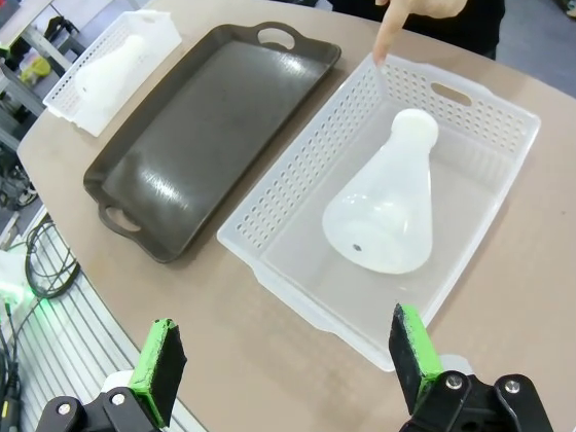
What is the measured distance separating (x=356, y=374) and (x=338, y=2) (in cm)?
63.1

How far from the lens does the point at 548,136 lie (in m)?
0.37

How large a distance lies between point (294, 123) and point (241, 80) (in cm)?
14.4

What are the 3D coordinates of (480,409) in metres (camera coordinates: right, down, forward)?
(0.051, 0.050, 0.080)

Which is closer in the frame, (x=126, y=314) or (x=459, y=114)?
(x=459, y=114)

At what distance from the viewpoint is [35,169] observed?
2.314 ft

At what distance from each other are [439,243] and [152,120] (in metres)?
0.50

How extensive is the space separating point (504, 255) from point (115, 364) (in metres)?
0.63

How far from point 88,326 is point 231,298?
41.9cm

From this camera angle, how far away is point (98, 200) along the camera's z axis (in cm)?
52.6

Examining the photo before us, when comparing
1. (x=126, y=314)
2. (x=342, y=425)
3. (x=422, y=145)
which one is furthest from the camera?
(x=126, y=314)

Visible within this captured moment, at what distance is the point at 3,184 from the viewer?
2.02 m

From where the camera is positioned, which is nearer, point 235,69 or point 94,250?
point 94,250

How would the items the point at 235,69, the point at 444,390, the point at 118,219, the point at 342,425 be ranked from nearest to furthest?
the point at 444,390 < the point at 342,425 < the point at 118,219 < the point at 235,69

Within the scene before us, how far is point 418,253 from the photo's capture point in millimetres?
330

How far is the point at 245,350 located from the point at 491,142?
362mm

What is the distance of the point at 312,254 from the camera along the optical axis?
405 mm

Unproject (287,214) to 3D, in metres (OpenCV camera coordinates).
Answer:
(-0.001, -0.002, 0.425)

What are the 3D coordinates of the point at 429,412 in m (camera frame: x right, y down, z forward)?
(0.035, 0.047, 0.077)

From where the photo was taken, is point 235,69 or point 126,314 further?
point 235,69

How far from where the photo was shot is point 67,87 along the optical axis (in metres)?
0.71

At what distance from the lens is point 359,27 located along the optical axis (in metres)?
0.55

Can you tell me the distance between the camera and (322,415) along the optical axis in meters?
0.33
